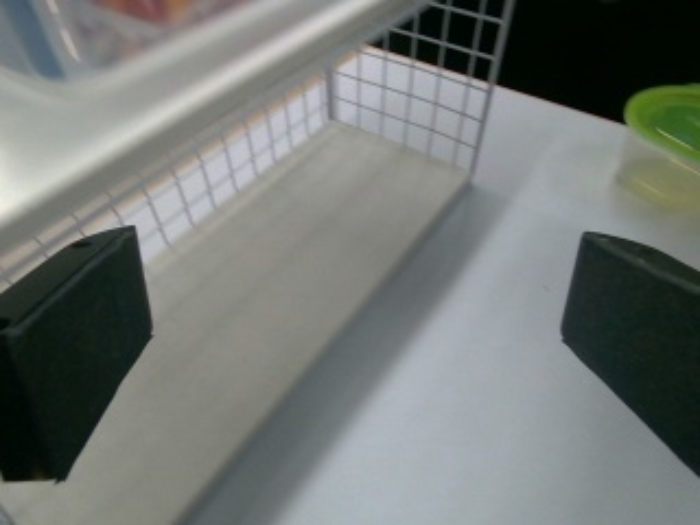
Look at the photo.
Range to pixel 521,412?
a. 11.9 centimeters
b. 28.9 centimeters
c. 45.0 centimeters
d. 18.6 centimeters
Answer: b. 28.9 centimeters
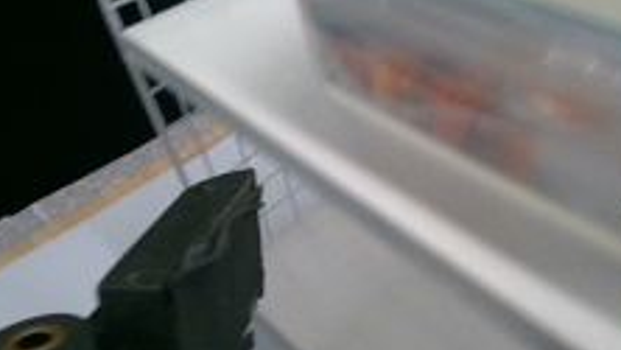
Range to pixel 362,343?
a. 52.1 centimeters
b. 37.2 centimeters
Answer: b. 37.2 centimeters
